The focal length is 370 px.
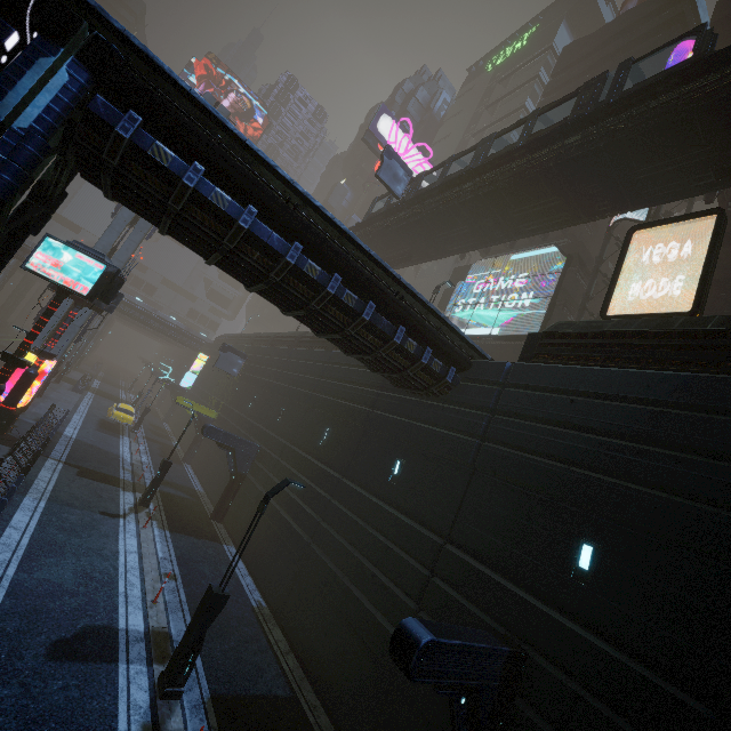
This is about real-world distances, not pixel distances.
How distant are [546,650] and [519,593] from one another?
1.12 metres

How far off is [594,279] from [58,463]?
33.8 metres

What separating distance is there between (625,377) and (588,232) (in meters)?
27.1

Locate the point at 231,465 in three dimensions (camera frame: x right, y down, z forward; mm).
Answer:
(-8061, 6003, 21953)

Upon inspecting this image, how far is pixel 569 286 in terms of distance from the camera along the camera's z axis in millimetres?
25453

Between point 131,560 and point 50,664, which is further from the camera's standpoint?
point 131,560

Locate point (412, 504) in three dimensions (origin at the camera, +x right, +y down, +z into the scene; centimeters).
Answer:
(160, 469, 1234)

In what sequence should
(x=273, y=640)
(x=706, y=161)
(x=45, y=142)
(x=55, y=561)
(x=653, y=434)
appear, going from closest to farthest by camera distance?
(x=45, y=142), (x=653, y=434), (x=55, y=561), (x=273, y=640), (x=706, y=161)

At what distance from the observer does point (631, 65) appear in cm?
1584

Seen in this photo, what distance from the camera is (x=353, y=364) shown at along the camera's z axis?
1942cm

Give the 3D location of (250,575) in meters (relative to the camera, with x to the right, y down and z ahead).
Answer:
(-5.36, 9.78, 17.06)

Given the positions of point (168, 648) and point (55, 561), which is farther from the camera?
point (55, 561)

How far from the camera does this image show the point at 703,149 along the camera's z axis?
558 inches

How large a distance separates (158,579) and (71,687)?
545 cm

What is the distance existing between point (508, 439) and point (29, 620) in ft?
43.8

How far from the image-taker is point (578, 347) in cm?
1122

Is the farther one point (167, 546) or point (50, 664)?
point (167, 546)

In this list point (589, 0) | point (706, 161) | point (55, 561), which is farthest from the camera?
point (589, 0)

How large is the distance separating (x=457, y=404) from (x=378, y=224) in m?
20.2

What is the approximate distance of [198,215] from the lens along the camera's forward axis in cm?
837

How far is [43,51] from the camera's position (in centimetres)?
652

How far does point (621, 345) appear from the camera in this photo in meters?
10.2

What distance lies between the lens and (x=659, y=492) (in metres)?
7.62
